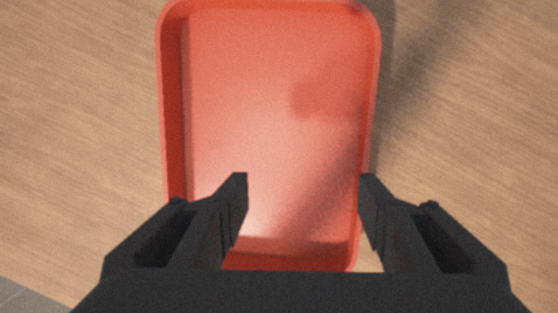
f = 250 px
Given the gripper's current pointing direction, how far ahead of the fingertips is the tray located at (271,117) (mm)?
150 mm.
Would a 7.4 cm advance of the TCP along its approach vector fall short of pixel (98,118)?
Yep
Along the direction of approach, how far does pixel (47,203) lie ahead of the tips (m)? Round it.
Pixel (47,203): 0.16 m.
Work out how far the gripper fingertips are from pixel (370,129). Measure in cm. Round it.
The gap is 13 cm.
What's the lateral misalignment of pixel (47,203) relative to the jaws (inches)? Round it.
Estimate: 13 in to the left.
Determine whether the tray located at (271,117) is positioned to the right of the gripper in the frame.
Nope
